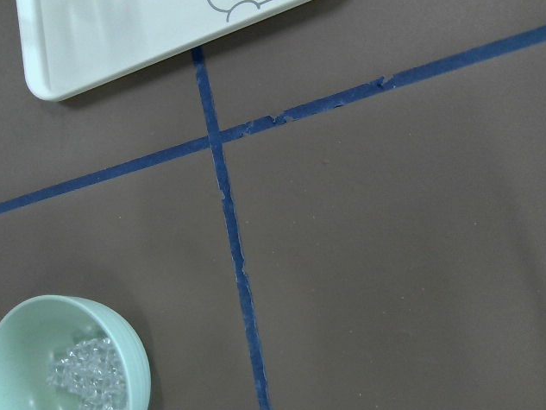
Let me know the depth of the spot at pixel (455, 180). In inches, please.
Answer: 10.2
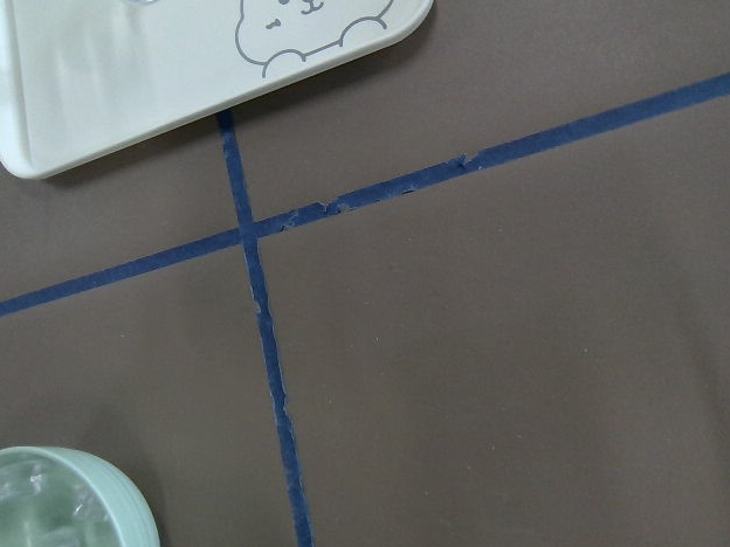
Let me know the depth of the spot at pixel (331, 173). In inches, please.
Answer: 12.1
